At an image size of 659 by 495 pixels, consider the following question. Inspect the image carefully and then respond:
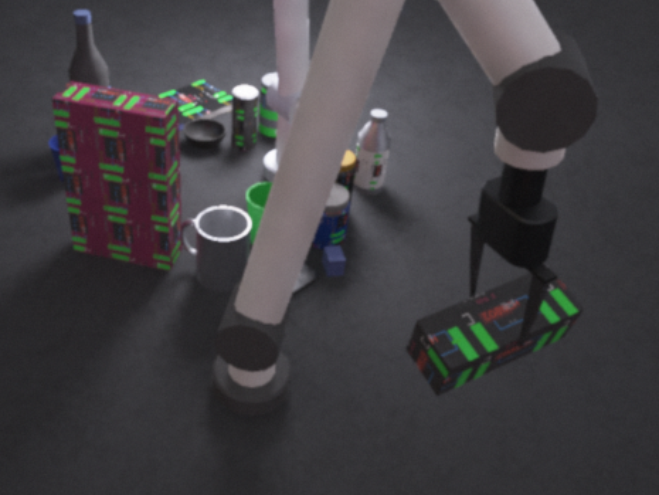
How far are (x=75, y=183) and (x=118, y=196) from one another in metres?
0.074

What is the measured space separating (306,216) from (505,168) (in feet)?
0.704

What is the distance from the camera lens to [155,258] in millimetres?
1174

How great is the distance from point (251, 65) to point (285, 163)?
1149mm

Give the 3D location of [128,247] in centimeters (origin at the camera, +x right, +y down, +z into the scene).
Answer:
(-34.2, 0.0, 117.0)

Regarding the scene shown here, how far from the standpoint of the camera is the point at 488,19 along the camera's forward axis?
0.613 metres

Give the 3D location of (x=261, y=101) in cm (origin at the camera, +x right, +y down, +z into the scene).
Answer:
(-14.9, -31.8, 151.1)

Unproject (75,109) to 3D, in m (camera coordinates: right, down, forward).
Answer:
(-0.380, -0.205, 1.015)

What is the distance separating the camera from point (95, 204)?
3.688 ft

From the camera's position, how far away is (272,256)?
82.3cm

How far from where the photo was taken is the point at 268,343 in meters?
0.896

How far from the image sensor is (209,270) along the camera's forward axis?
113.7 cm

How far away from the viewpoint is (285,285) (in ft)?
2.815

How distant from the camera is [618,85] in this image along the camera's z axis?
1928 mm

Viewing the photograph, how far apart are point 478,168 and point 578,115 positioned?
0.908m

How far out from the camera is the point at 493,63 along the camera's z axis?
0.642 m

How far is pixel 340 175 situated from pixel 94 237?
0.448m

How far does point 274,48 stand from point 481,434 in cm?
126.7
